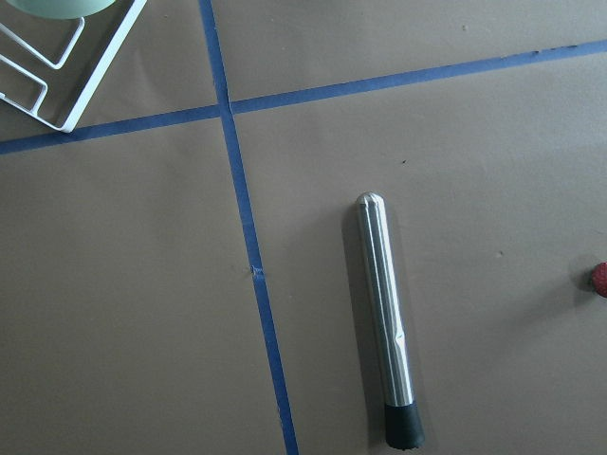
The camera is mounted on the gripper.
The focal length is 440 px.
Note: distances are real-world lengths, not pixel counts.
the point at <564, 407> → the point at <555, 160> length - 22 cm
the point at <484, 364> depth (from camera) - 38 cm
line length the point at <378, 155> to the point at <375, 295> - 11 cm
distance the point at <484, 364> to the point at <434, 107> - 22 cm
the point at <564, 407> observed depth - 39 cm
